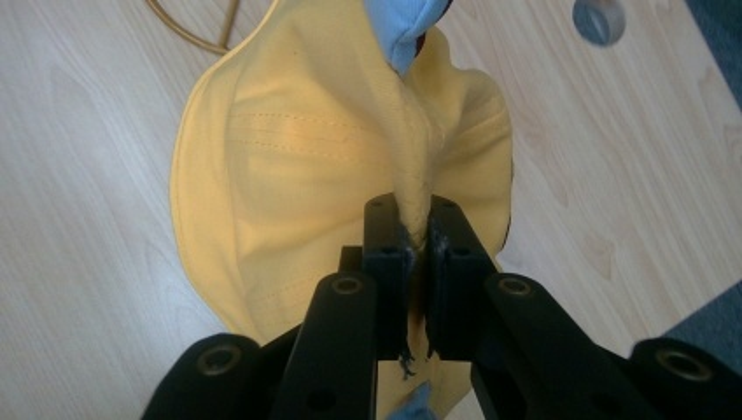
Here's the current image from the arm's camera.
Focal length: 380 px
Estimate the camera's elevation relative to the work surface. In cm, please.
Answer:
26.9 centimetres
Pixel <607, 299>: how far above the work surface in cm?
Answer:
0.0 centimetres
